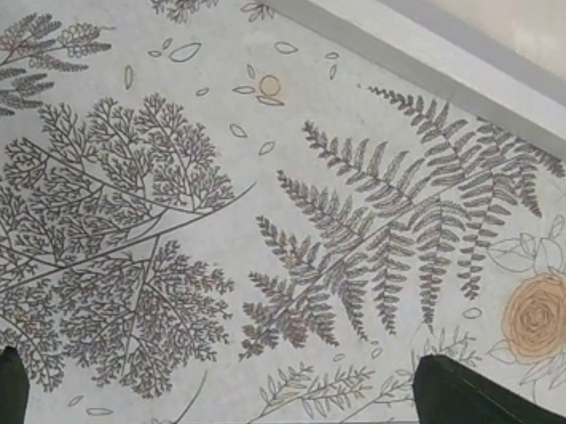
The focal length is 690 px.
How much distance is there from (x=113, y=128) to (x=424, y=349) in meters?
0.154

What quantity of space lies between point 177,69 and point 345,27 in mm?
59

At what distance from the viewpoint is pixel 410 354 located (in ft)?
0.927

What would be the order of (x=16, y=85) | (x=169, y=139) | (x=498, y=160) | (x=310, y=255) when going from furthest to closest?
(x=498, y=160) > (x=310, y=255) > (x=169, y=139) > (x=16, y=85)

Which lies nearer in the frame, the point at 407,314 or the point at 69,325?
the point at 69,325

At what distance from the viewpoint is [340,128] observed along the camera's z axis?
0.257 m

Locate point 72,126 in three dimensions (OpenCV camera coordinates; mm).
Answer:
(-69, -27, 221)

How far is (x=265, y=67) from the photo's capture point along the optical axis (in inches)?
9.59

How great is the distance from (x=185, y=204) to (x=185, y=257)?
0.061 ft

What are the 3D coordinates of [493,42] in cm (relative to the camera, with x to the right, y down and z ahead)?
(7.7, -6.2, 26.6)

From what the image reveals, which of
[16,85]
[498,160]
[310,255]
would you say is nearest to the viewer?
[16,85]

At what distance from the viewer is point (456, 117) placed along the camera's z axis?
0.902ft

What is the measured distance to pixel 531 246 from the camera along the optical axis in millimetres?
298

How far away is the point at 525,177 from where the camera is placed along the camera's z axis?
29.2 cm

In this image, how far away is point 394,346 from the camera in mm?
279

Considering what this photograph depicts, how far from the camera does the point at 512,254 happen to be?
29.4 centimetres

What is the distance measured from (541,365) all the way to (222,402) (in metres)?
0.149

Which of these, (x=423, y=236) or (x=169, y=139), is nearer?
(x=169, y=139)

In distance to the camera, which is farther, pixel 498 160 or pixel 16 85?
pixel 498 160

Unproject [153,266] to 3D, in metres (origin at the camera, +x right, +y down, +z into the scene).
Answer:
(-0.046, 0.020, 0.238)

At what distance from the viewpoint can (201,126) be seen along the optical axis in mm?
238

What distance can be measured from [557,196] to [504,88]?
0.071 metres

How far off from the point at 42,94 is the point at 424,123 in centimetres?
14.1
